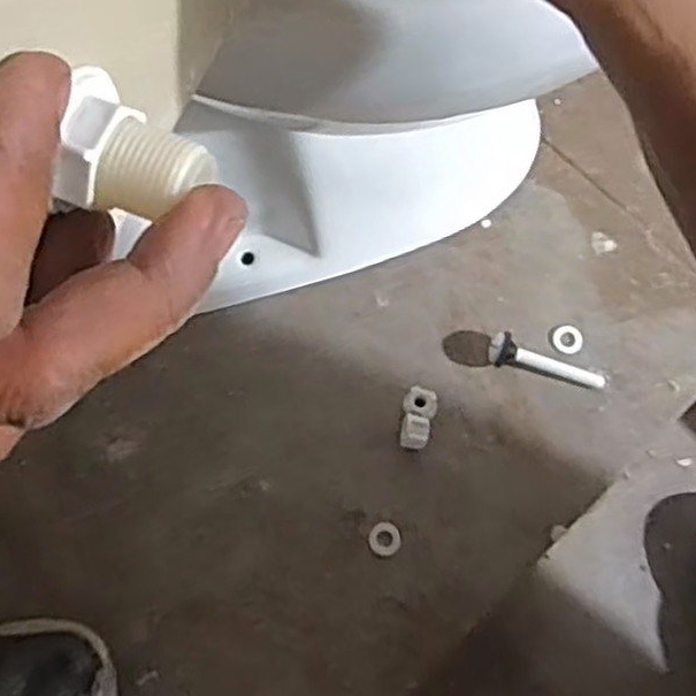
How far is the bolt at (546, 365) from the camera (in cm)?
60.7
